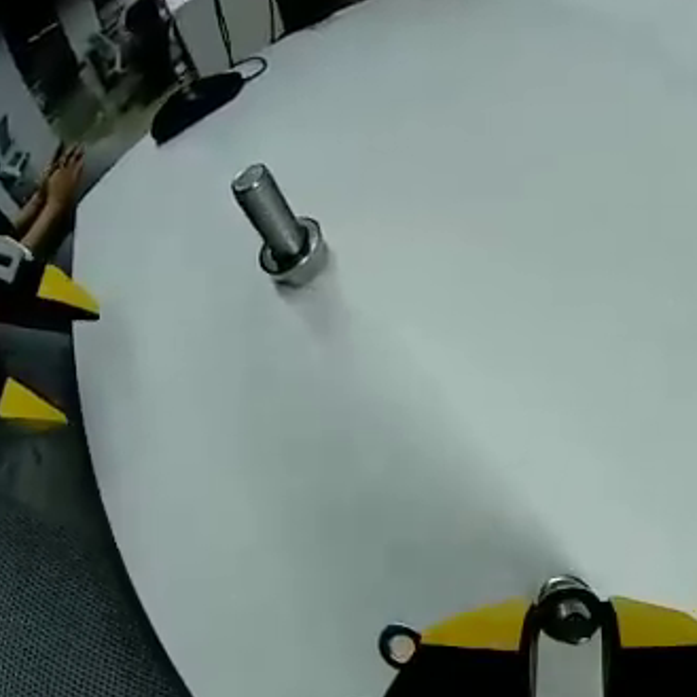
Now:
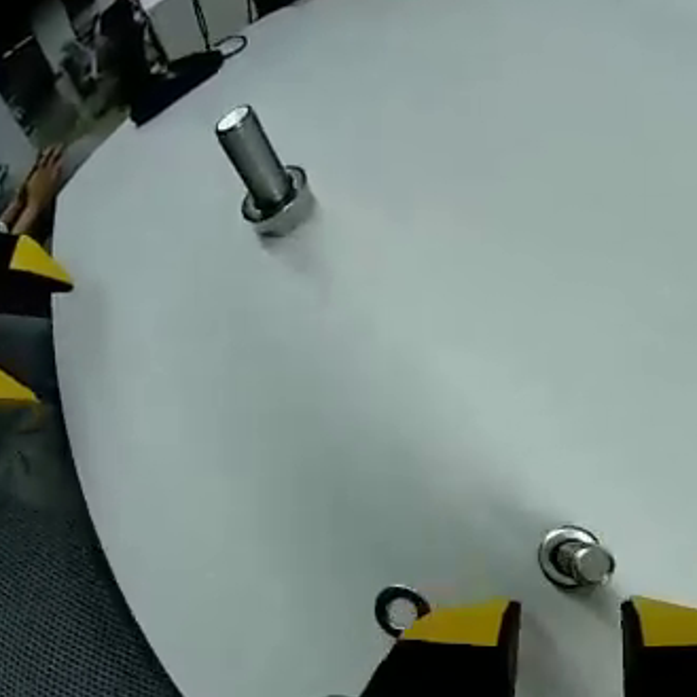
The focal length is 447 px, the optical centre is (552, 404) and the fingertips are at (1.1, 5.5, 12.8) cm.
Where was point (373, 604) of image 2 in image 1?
[377, 640]
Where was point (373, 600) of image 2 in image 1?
[377, 636]
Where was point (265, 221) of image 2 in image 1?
[282, 273]
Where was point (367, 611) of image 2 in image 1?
[371, 643]
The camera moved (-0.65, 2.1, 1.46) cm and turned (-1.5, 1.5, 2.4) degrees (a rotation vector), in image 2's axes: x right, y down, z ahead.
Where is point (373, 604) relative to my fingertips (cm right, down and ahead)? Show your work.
Same point in image 1: (377, 640)
Lens distortion: too large to triangulate
Depth by eye ~ 13.4 cm
Right of the camera ~ -6.2 cm
Down from the camera ~ 6.9 cm
From the fingertips = (right, down, depth) - fingertips = (-6.2, 6.9, 13.4) - (1.1, 5.5, 12.8) = (-7.3, 1.4, 0.6) cm
Is that point where the fingertips would close? no
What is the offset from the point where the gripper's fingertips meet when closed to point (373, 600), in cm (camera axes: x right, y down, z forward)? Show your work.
Same point in image 1: (377, 636)
Lens distortion: too large to triangulate
Depth by eye ~ 13.4 cm
Right of the camera ~ -6.1 cm
Down from the camera ~ 6.7 cm
From the fingertips = (right, down, depth) - fingertips = (-6.1, 6.7, 13.4) - (1.1, 5.5, 12.8) = (-7.2, 1.2, 0.6) cm
Is that point where the fingertips would close? no
